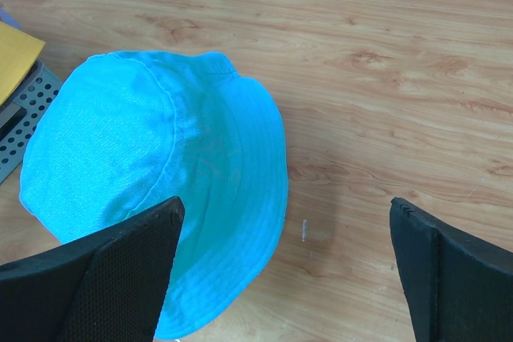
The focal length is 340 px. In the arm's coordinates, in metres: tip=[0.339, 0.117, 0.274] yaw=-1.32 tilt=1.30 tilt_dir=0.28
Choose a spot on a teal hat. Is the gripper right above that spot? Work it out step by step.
Teal hat: at (158, 128)
Where the gripper would land: (325, 274)
Gap right in the image ≈ -0.090 m
Gap up in the image ≈ 0.065 m
Image right, in the arm's axes = (cos(yaw), sin(yaw)) = (cos(-1.32), sin(-1.32)) = (0.248, -0.969)
Image up, in the arm's axes = (-sin(yaw), cos(yaw)) = (0.969, 0.248)
Move = gap right × image right + gap up × image up = -0.090 × (0.248, -0.969) + 0.065 × (0.969, 0.248) = (0.041, 0.103) m
New position = tip + move = (0.339, 0.117) + (0.041, 0.103) = (0.380, 0.220) m
Distance to move = √(0.041² + 0.103²) = 0.111 m
Lined up (within 0.02 m)? 0.111 ≥ 0.02, so no
